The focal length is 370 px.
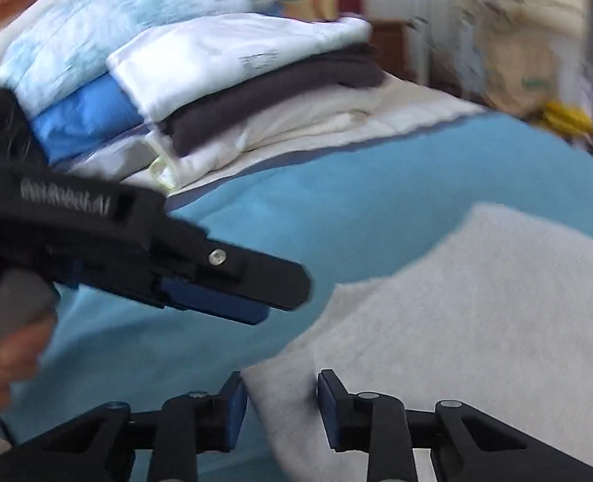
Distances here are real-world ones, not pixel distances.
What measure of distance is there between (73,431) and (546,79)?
1.811 meters

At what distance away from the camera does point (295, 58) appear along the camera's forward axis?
0.482 meters

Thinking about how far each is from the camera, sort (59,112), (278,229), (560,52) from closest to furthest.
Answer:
1. (278,229)
2. (59,112)
3. (560,52)

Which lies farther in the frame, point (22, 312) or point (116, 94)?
point (116, 94)

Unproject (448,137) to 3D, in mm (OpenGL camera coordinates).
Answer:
(241, 170, -555)

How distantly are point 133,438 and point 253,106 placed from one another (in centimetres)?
46.0

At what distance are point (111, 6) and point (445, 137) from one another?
693 millimetres

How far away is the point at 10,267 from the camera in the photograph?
0.399 feet

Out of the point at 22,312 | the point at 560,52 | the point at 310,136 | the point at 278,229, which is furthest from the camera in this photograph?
the point at 560,52

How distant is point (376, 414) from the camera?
85mm

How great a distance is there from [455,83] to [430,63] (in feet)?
0.775

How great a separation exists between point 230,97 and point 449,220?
30.7 centimetres

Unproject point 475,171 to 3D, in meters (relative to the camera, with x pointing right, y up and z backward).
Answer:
(0.241, 0.101, -0.468)

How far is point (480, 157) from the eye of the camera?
497mm

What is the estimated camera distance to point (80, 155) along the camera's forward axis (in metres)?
0.703

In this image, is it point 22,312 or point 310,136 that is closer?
point 22,312

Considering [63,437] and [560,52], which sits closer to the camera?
[63,437]

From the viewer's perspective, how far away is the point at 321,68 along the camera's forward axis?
19.77 inches

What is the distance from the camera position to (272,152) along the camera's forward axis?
52.8cm

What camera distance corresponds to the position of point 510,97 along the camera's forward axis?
128.1 cm

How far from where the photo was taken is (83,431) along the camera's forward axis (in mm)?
72

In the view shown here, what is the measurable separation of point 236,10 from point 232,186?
0.443 metres

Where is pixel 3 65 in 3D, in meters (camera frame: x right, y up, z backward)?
(-0.653, 0.437, -0.602)
